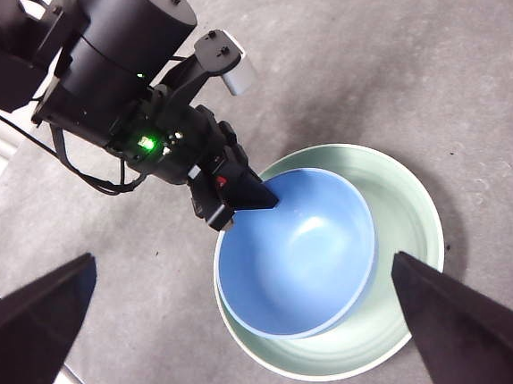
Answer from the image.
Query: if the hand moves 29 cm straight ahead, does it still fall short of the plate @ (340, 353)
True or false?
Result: False
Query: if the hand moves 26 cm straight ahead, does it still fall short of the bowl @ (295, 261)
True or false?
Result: False
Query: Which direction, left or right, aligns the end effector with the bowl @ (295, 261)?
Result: Right
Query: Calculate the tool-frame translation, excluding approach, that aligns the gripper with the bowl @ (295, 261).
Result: Right by 4.4 cm and down by 12.9 cm
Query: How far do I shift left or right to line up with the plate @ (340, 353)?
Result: Right by 7.4 cm
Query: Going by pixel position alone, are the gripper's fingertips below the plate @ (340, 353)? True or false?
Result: False
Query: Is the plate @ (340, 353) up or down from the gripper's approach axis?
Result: Down
